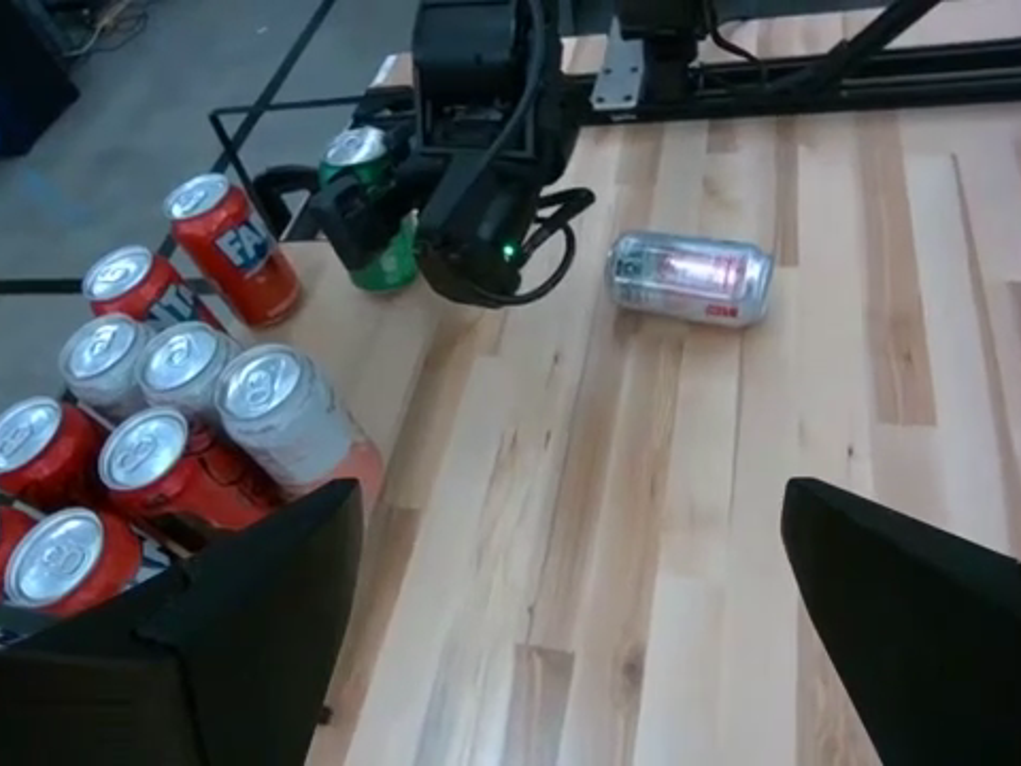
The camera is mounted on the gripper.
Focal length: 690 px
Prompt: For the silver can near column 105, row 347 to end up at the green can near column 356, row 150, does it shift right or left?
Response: right

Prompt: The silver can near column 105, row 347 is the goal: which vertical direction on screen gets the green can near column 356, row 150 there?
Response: down

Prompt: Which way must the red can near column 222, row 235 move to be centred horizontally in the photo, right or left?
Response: right

